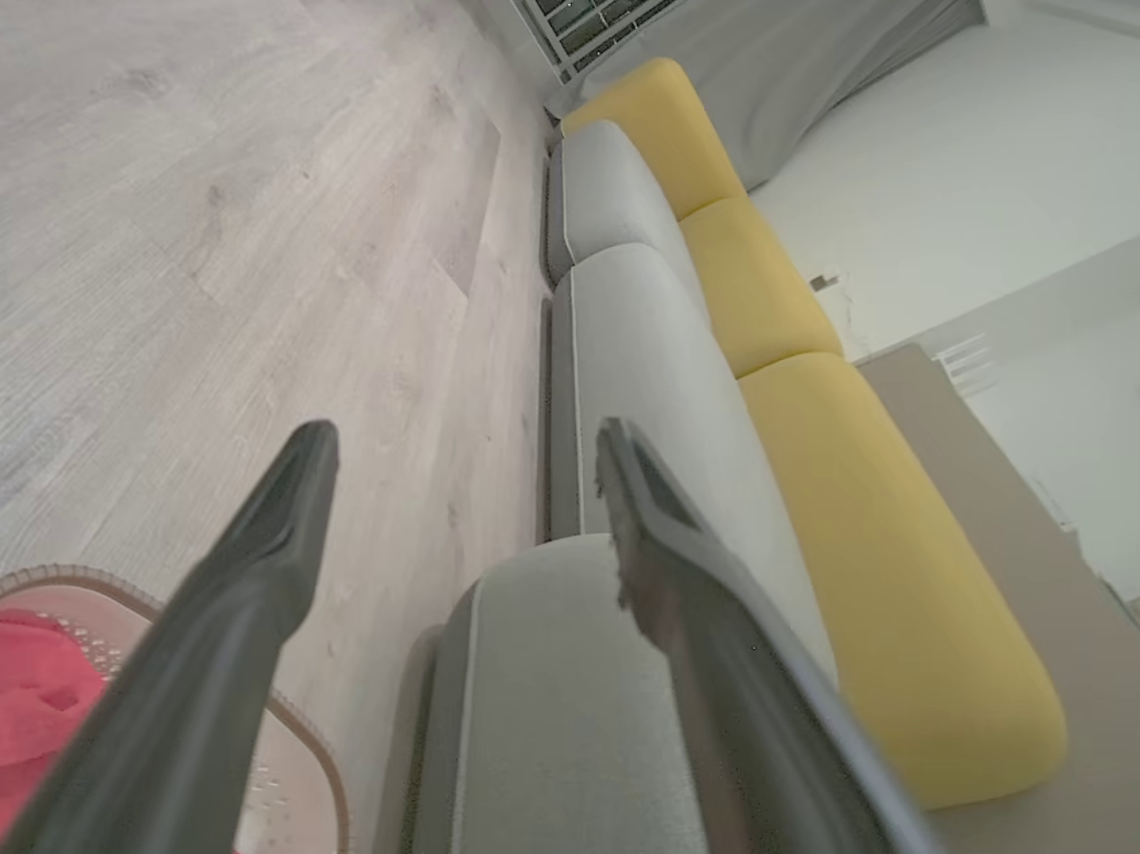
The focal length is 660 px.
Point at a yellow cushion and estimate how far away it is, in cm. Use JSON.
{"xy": [947, 681], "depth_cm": 116.5}
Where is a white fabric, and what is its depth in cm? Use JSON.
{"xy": [646, 355], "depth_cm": 140.5}
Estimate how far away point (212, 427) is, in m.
0.71
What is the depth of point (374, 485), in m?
0.89
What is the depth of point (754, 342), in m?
2.14
